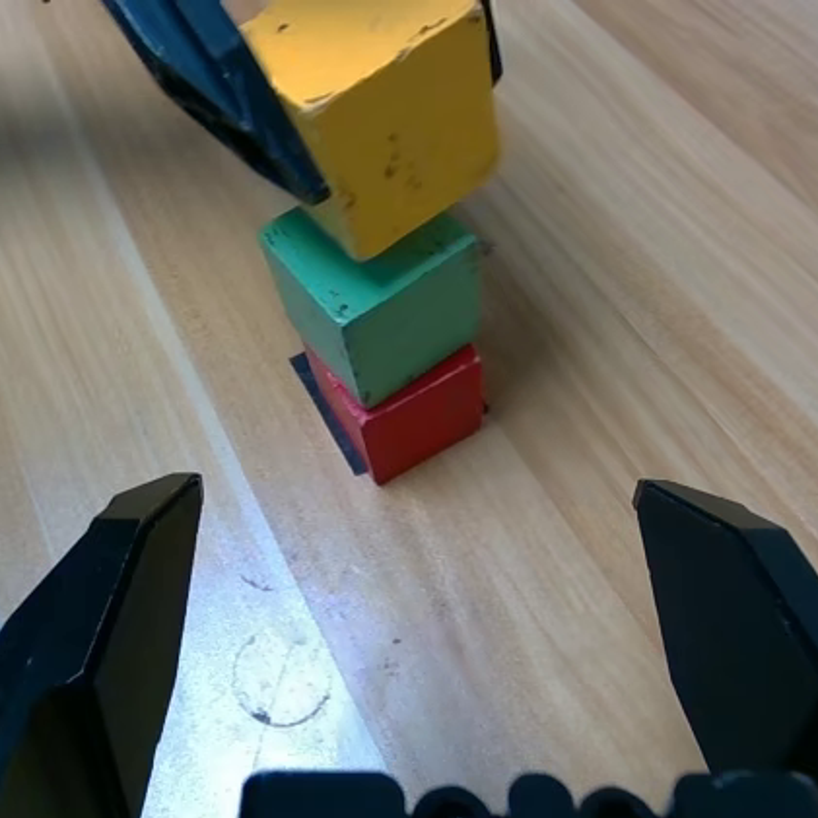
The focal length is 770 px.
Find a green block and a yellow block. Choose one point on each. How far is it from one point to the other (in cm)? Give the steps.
Green block: pixel (389, 315), depth ≈ 18.1 cm
Yellow block: pixel (379, 82), depth ≈ 13.9 cm
Difference across the image ≈ 3.5 cm
Depth difference = 18.1 - 13.9 = 4.2 cm
Total distance = √(difference across the image² + depth difference²) = √(3.5² + 4.2²) = 5.5 cm
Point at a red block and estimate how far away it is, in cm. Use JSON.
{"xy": [428, 416], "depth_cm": 22.1}
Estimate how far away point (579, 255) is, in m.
0.268
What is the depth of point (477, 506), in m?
0.232
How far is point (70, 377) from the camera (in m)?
0.278
